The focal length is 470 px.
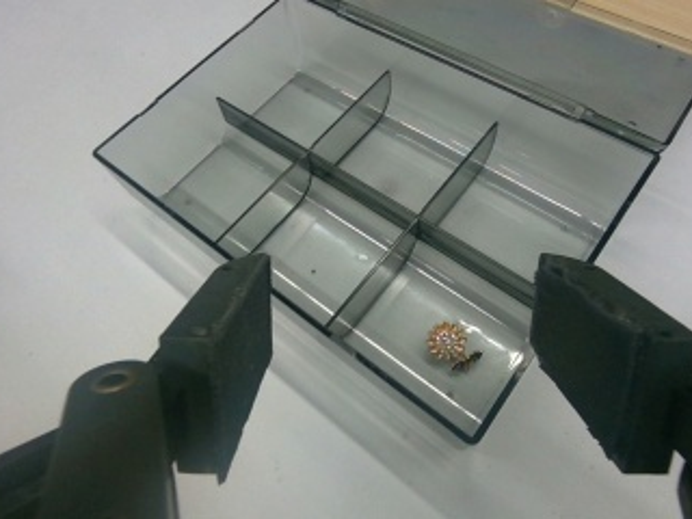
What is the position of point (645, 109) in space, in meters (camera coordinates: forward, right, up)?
(0.211, 0.138, 0.069)

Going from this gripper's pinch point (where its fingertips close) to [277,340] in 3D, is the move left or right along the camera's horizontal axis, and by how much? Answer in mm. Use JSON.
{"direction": "left", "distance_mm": 40}

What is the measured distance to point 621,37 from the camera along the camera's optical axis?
23.5cm

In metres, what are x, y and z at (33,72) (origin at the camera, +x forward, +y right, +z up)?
(0.294, -0.193, 0.116)

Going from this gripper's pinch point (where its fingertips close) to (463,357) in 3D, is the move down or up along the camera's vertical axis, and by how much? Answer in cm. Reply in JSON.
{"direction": "down", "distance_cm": 3.1}

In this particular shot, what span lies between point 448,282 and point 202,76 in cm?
14.2

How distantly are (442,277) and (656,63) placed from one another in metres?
0.156

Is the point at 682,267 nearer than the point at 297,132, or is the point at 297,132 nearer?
the point at 682,267

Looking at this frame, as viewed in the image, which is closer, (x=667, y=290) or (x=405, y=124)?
(x=667, y=290)

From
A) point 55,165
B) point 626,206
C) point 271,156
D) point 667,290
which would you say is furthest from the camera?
point 55,165

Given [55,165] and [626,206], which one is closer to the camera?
[626,206]

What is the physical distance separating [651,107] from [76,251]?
10.97 inches

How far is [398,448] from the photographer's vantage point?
16.8 cm

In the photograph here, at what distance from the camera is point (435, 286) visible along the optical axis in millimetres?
193

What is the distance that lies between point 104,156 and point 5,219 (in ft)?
0.295

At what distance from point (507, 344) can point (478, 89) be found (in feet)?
0.441

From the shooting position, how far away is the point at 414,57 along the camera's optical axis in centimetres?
25.3

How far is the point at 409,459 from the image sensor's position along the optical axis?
0.166 meters

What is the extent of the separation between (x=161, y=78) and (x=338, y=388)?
21.1 cm

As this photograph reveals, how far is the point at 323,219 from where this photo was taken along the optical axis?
215mm

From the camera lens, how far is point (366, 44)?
0.252m

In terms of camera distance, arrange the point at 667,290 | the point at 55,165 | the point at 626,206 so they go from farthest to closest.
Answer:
the point at 55,165
the point at 667,290
the point at 626,206

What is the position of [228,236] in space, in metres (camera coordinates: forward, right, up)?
(0.193, -0.048, 0.009)

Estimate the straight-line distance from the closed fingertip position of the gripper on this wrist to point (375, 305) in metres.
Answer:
0.081

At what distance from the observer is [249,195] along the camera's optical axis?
227 mm

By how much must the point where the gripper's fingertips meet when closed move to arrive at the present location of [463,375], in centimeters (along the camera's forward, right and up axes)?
(6.3, 3.2, -3.7)

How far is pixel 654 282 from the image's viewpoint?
0.183 meters
